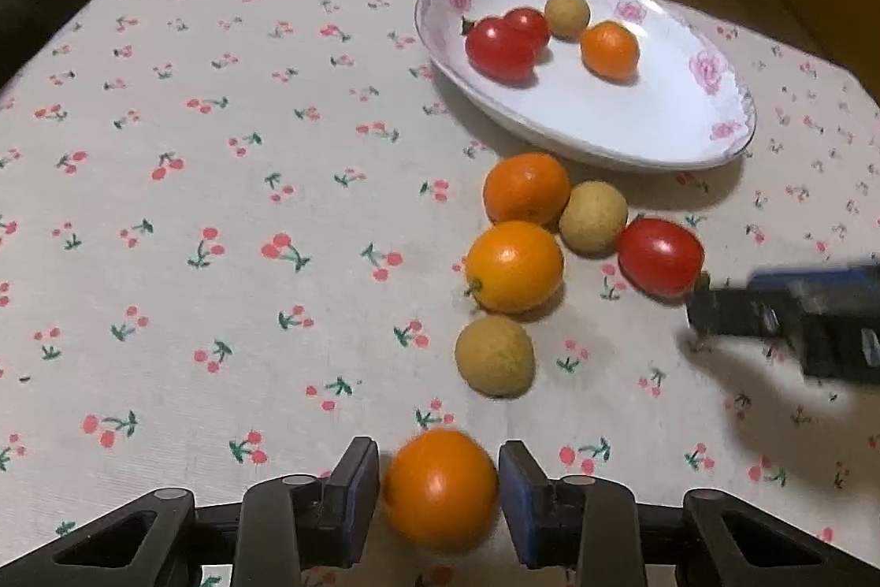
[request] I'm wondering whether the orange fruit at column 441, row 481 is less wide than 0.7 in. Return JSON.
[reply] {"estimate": false}
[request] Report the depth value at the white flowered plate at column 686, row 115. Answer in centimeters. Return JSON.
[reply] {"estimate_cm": 30}
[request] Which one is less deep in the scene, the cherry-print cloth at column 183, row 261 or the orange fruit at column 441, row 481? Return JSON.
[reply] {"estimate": "orange fruit"}
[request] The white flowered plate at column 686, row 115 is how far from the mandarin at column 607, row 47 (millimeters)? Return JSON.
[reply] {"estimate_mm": 59}
